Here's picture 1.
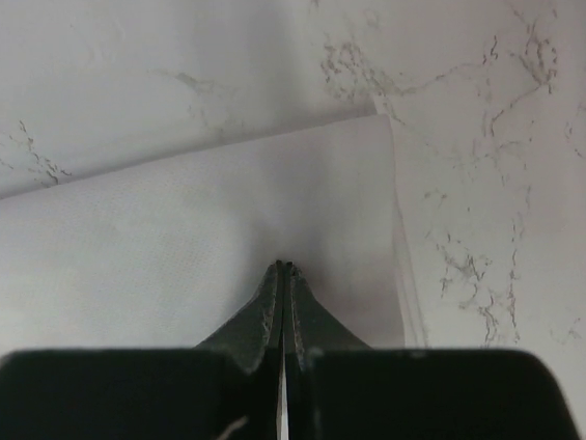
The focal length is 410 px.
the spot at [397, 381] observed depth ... 3.3cm.
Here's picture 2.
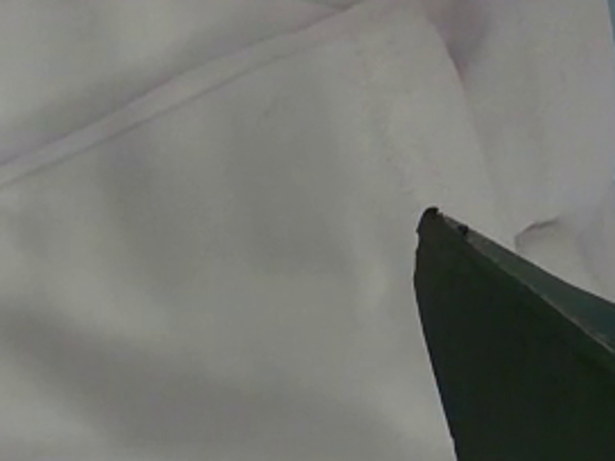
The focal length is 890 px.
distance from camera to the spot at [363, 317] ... 22.8cm.
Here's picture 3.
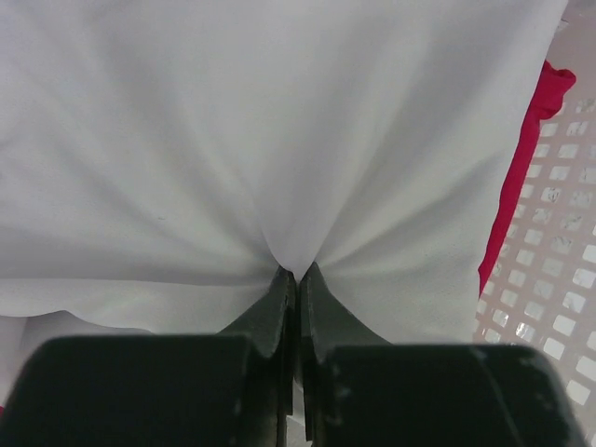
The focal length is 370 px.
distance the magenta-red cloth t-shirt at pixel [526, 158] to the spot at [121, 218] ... 17.8cm.
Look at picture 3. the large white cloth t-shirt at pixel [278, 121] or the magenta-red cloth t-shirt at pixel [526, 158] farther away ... The magenta-red cloth t-shirt.
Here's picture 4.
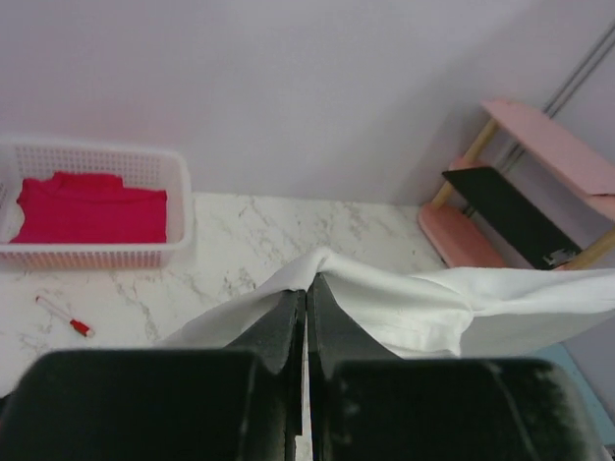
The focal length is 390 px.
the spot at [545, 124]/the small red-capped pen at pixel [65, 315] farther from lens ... The spot at [545, 124].
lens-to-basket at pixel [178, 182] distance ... 77.0cm.
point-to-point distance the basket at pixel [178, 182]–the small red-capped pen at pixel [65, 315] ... 30.9cm.
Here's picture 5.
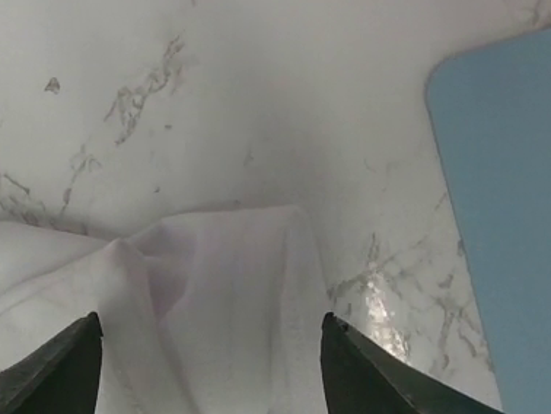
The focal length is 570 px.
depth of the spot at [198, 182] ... 18.6cm.
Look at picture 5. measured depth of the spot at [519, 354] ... 18.4cm.
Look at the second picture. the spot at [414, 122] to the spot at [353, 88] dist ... 1.8cm.
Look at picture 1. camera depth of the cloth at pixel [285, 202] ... 14.5cm.
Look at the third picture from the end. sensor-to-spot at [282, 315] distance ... 9.0cm.
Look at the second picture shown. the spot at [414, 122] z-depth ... 22.7cm.
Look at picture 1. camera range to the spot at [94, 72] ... 13.3cm.
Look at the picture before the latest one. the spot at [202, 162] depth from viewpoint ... 83.4cm.
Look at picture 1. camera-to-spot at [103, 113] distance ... 13.6cm.
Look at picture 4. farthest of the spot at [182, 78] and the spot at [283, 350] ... The spot at [182, 78].
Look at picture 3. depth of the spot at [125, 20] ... 12.9cm.
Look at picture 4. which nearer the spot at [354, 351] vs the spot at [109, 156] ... The spot at [354, 351].
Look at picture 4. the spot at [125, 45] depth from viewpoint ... 62.4cm.
